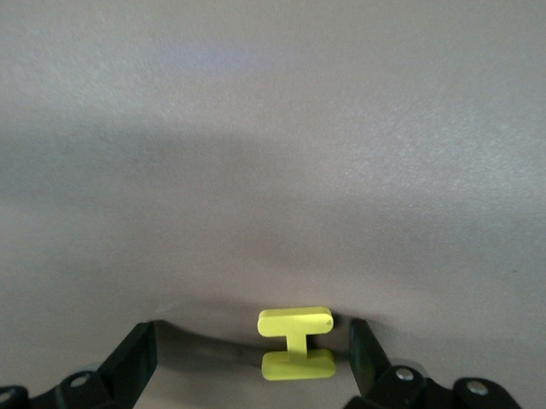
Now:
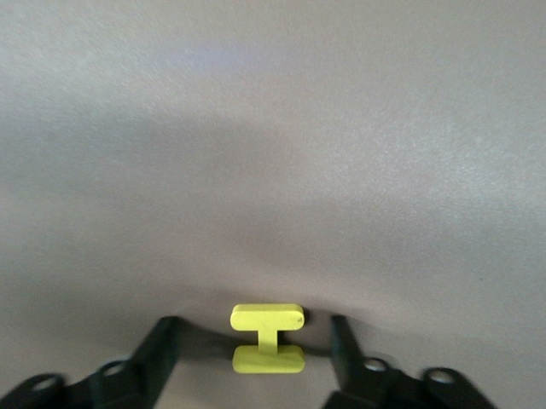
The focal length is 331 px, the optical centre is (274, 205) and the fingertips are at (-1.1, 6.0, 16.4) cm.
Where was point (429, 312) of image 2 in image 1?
[461, 307]
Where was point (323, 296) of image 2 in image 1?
[351, 297]
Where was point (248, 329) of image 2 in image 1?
[276, 334]
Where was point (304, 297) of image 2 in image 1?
[331, 299]
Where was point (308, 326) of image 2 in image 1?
[337, 329]
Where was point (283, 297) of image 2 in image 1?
[310, 300]
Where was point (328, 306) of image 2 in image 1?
[357, 307]
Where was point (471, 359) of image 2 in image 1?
[507, 356]
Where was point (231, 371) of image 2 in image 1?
[260, 379]
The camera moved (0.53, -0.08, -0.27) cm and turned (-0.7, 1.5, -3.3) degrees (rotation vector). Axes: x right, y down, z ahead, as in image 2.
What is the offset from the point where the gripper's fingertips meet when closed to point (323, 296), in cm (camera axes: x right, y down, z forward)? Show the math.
In image 1: (351, 297)
Lens distortion: small
With the camera's turn undone = (351, 297) rotated by (0.7, -1.5, 3.3) degrees = (336, 296)
Parallax in x = 336 - 323 = 13 px
Pixels from centre = 336 - 274 = 62 px
Depth = (focal length * move right - pixels from centre * move ahead) / parallax = (331 * 0.53 - 62 * (-0.27)) / 13 = (175.43 - (-16.74)) / 13 = 192.17 / 13 = 14.8 cm
Right of the camera = (x - centre x) * depth / focal length = (323 - 274) * 14.8 / 331 = 2.2 cm
Down from the camera = (y - centre y) * depth / focal length = (296 - 205) * 14.8 / 331 = 4.1 cm
From the fingertips = (right, down, depth) - fingertips = (2.2, 4.1, 14.8) - (-1.1, 6.0, 16.4) = (3.3, -1.9, -1.6) cm
Would closing now pinch that exact spot? no
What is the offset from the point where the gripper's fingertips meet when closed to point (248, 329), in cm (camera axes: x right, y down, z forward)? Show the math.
In image 1: (276, 334)
Lens distortion: small
With the camera's turn undone = (276, 334) rotated by (0.7, -1.5, 3.3) degrees = (260, 329)
Parallax in x = 260 - 248 = 12 px
Pixels from centre = 260 - 274 = -14 px
Depth = (focal length * move right - pixels from centre * move ahead) / parallax = (331 * 0.53 - (-14) * (-0.27)) / 12 = (175.43 - 3.78) / 12 = 171.65 / 12 = 14.3 cm
Right of the camera = (x - centre x) * depth / focal length = (248 - 274) * 14.3 / 331 = -1.1 cm
Down from the camera = (y - centre y) * depth / focal length = (329 - 205) * 14.3 / 331 = 5.4 cm
From the fingertips = (right, down, depth) - fingertips = (-1.1, 5.4, 14.3) - (-1.1, 6.0, 16.4) = (0.0, -0.6, -2.1) cm
Would closing now pinch that exact spot? yes
